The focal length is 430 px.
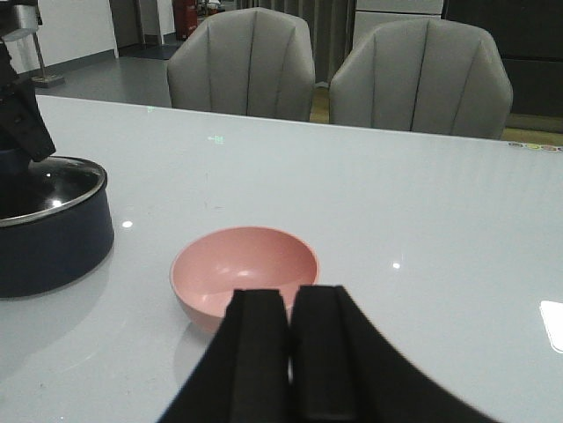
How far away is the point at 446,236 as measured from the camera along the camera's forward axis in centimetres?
53.8

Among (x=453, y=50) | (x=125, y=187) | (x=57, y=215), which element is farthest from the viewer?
(x=453, y=50)

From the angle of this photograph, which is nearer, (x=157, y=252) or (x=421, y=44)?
(x=157, y=252)

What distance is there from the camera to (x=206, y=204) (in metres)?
0.611

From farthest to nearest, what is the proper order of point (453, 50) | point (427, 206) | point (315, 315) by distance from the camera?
1. point (453, 50)
2. point (427, 206)
3. point (315, 315)

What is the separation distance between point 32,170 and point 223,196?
246mm

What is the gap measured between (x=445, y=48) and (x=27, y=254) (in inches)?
43.37

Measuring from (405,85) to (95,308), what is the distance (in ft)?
3.398

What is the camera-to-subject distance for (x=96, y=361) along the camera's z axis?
0.371 meters

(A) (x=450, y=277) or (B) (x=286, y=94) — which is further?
(B) (x=286, y=94)

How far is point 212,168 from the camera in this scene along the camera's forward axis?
718 millimetres

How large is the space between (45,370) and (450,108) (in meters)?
1.107

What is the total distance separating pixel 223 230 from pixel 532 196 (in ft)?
1.511

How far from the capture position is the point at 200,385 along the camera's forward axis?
7.7cm

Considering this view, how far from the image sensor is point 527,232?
1.791 ft

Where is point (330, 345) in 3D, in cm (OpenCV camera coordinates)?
(1.0, 3.0, 9.2)

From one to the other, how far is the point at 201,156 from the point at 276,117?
24.03 inches

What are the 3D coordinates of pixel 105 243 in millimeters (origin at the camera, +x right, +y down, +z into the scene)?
(-201, 46, 485)

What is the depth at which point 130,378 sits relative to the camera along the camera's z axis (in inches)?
14.00

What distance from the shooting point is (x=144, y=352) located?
0.380 meters

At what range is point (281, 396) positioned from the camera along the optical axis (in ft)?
0.252

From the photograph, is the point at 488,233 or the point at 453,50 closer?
the point at 488,233

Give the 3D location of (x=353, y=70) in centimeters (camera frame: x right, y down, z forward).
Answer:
(18.5, -35.8, 117.5)
